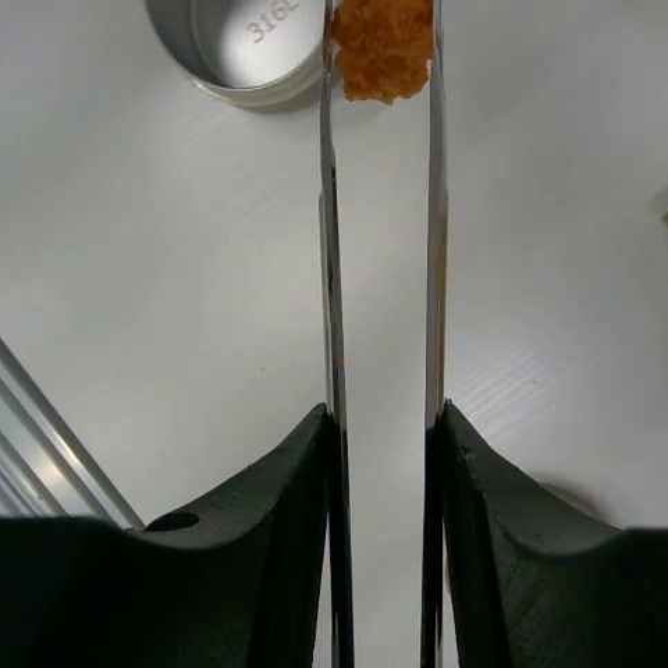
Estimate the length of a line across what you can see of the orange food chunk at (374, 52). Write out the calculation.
Real size ≈ 3.1 cm
Opposite edges: (338, 52), (430, 52)
Size in pixels = 430 - 338 = 92 px
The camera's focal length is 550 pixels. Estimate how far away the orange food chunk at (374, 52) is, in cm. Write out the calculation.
Depth = focal length · real size / size in pixels = 550 · 3.1 / 92 = 18.5 cm
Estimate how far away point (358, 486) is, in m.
0.39
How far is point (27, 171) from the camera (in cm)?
37.0
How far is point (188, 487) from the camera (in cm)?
40.4
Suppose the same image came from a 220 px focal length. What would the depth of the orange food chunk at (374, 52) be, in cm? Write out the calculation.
Depth = focal length · real size / size in pixels = 220 · 3.1 / 92 = 7.4 cm
